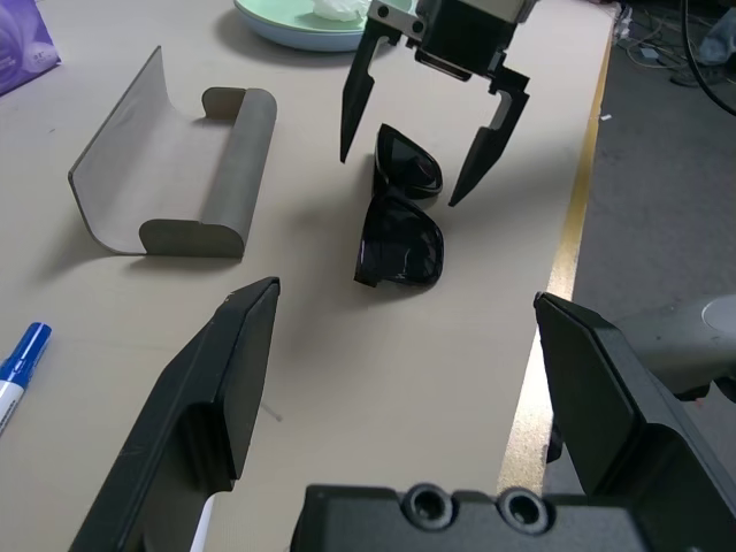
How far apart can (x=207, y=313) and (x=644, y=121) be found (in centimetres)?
219.6

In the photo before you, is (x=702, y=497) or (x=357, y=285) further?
(x=357, y=285)

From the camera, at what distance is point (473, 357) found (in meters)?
0.241

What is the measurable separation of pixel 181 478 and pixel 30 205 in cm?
29.9

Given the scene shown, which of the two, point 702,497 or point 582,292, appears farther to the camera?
point 582,292

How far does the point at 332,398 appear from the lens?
221mm

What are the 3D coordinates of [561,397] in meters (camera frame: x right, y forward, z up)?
(0.046, 0.106, -0.028)

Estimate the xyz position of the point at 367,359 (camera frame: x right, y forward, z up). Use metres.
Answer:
(0.000, 0.236, -0.042)

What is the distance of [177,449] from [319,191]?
263 mm

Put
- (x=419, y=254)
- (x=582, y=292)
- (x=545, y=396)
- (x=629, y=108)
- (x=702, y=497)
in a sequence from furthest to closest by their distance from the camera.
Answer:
(x=629, y=108) > (x=582, y=292) > (x=419, y=254) > (x=545, y=396) > (x=702, y=497)

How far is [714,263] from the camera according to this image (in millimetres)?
1362

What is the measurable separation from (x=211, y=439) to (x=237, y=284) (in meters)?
0.188

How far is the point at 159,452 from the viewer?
68 mm

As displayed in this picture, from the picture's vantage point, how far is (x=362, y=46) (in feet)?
0.834

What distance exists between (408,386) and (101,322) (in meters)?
0.166

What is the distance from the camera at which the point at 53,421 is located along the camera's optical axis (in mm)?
204

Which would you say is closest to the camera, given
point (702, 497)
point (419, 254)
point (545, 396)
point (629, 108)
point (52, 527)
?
point (702, 497)

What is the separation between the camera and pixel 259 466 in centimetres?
19.8

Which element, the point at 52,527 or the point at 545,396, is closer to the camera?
the point at 52,527

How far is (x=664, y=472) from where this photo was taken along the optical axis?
0.077 m

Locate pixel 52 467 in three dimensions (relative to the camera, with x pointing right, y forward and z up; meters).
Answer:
(-0.135, 0.192, -0.081)

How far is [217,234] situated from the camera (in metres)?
0.261

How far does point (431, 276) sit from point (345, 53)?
30.7 cm
